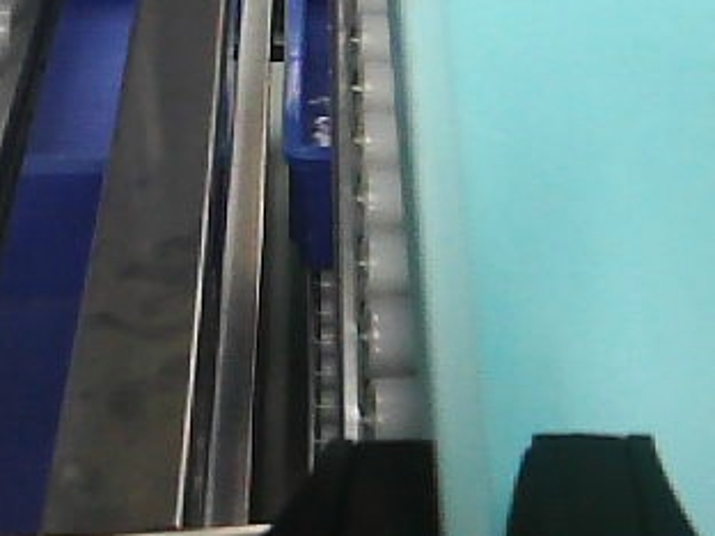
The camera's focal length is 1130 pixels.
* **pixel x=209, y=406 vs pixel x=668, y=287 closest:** pixel x=668, y=287
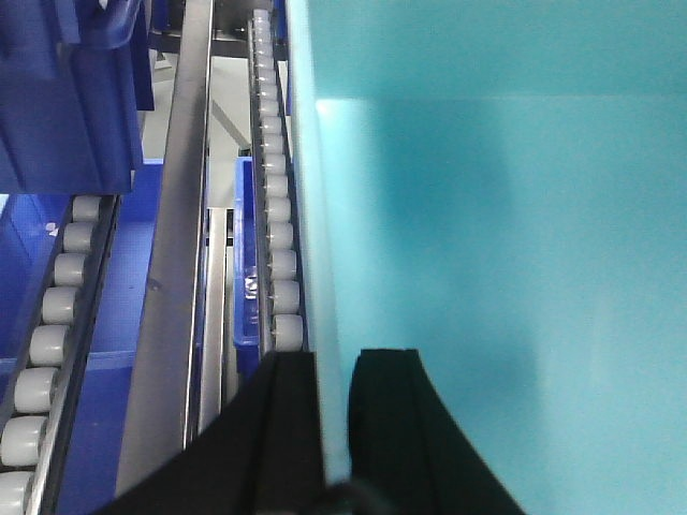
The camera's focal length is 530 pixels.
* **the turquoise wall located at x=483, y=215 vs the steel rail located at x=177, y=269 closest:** turquoise wall
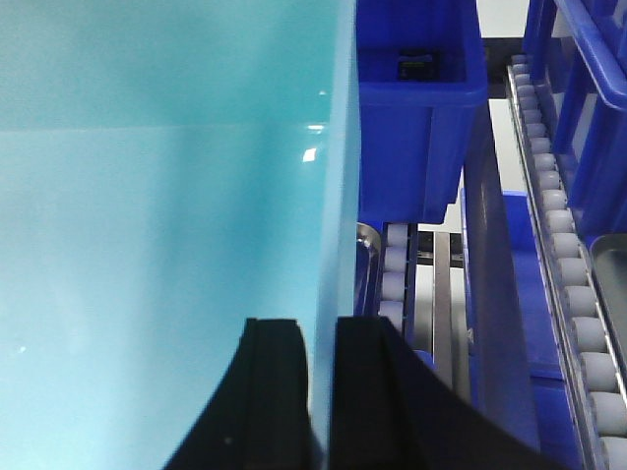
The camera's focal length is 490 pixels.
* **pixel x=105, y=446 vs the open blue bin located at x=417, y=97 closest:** pixel x=105, y=446
